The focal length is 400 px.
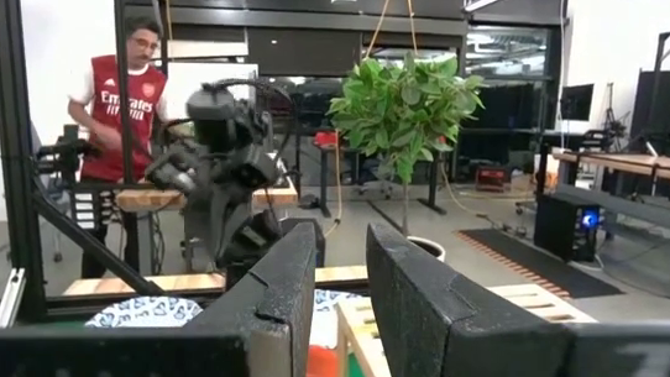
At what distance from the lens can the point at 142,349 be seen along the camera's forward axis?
3.4 centimetres

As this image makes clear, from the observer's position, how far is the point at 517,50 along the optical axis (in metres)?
4.015

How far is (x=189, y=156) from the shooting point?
1.383ft

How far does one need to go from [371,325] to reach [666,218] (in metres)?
2.932

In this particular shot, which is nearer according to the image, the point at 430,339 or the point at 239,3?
the point at 430,339

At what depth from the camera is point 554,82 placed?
4.114 m

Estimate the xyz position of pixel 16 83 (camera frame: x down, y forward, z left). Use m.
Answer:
(-0.174, 0.631, 0.527)

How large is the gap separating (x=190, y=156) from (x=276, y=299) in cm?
38.8

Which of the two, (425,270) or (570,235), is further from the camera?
(570,235)

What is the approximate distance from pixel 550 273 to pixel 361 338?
2.519 meters

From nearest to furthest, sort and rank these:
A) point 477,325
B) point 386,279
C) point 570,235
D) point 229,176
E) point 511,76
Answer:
point 477,325 < point 386,279 < point 229,176 < point 570,235 < point 511,76

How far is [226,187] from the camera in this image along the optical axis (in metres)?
0.440

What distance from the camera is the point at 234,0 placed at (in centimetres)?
325.3

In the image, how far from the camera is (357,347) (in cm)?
33.2

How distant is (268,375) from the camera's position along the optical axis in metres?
0.039

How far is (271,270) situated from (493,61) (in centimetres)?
439.6

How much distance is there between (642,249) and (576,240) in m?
0.506

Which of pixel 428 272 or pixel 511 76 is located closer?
pixel 428 272

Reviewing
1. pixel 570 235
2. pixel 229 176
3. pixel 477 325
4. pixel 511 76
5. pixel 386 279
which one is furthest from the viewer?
pixel 511 76

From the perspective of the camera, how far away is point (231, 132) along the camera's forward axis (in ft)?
1.456

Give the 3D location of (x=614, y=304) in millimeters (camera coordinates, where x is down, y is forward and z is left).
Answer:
(595, 2147, -1430)

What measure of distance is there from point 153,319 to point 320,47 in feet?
10.631

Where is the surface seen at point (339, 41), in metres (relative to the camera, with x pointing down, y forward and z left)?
(-1.278, 3.500, -0.033)
